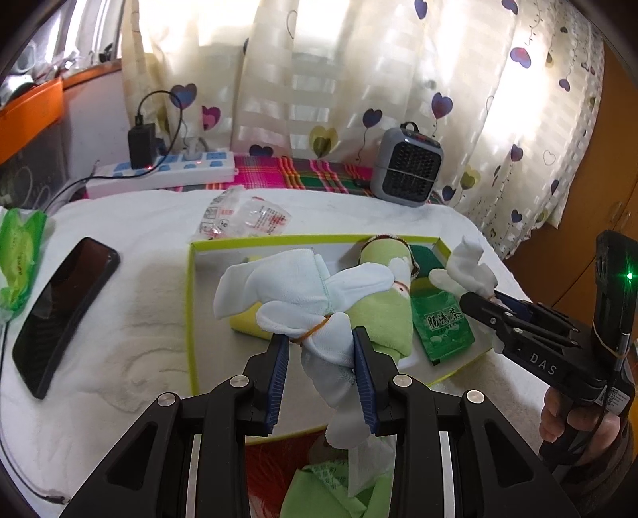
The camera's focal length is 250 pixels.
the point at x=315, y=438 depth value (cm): 13.5
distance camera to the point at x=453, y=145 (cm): 46.1
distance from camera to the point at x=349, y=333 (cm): 10.6
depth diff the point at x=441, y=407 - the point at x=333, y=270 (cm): -17.7
